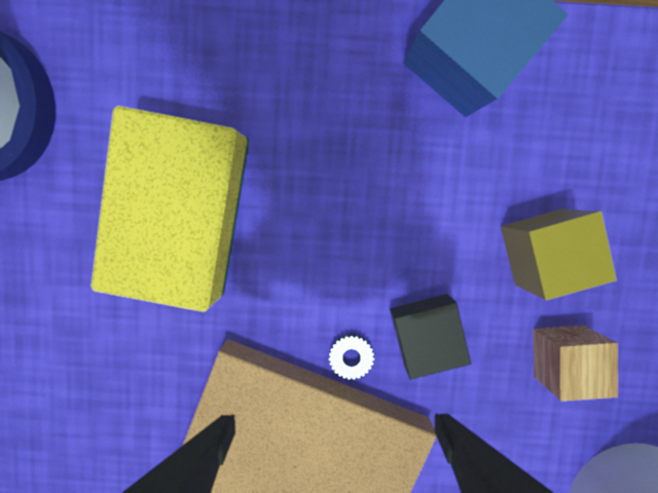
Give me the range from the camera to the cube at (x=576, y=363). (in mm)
about 233mm
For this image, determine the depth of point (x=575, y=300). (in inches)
about 10.3in
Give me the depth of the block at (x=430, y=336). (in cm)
about 24.2cm
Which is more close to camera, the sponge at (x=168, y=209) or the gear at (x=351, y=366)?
the sponge
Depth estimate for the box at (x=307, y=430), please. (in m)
about 0.249m
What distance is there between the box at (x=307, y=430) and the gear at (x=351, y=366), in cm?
about 4.5cm
